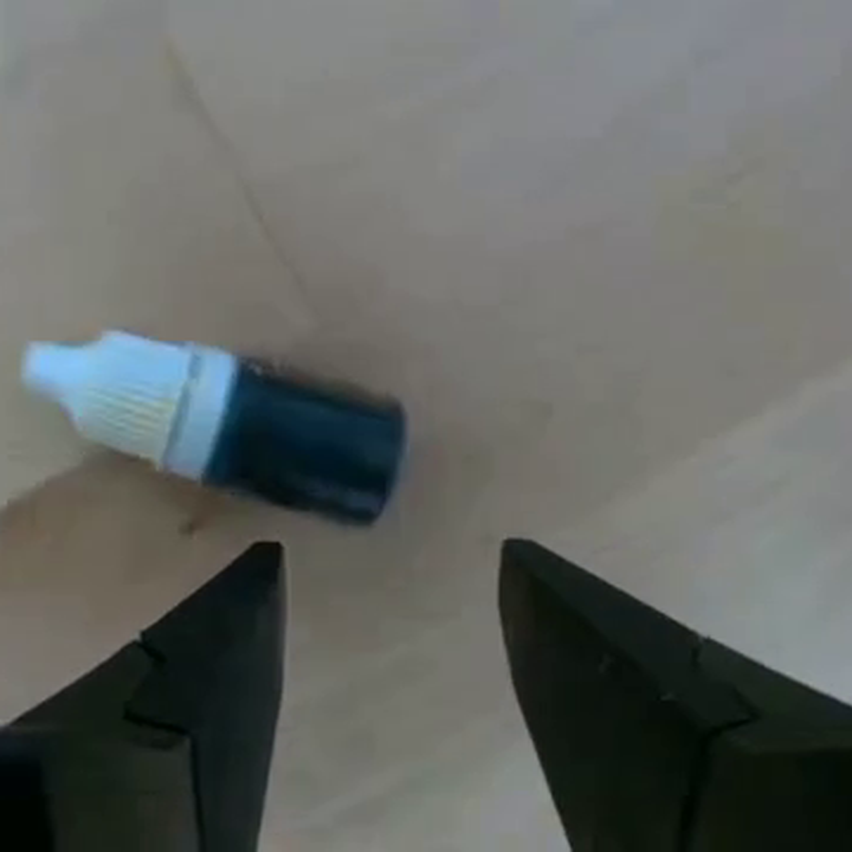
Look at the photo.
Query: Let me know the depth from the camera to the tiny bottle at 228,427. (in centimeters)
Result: 9.7
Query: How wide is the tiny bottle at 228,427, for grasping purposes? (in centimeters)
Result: 1.7
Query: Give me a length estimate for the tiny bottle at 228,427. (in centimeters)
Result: 5.2
